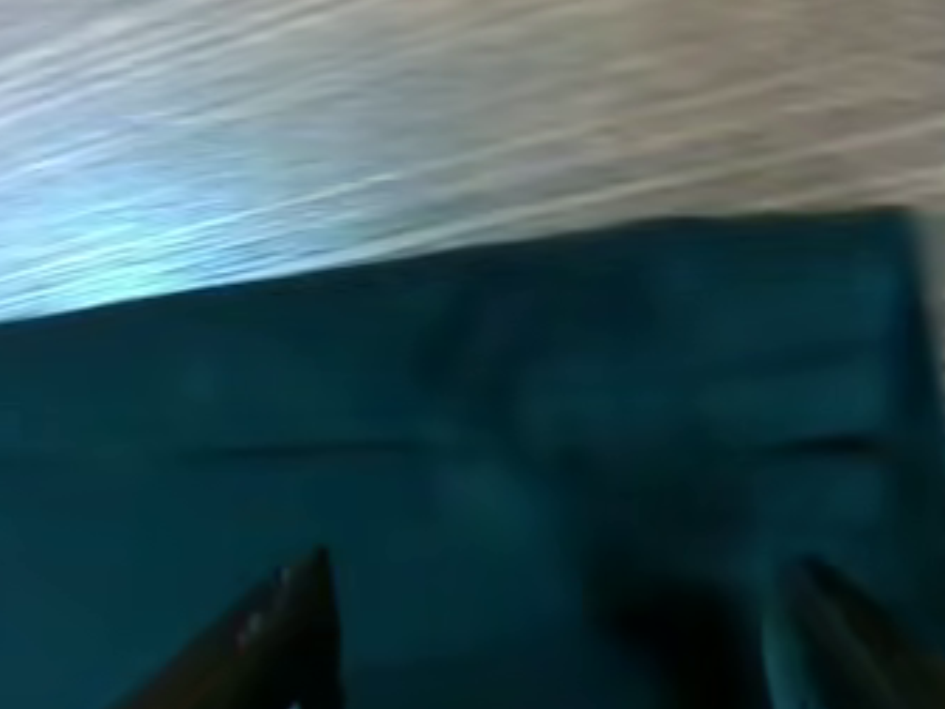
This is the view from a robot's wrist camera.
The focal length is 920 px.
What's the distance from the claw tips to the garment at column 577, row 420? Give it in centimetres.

approx. 3.2 cm

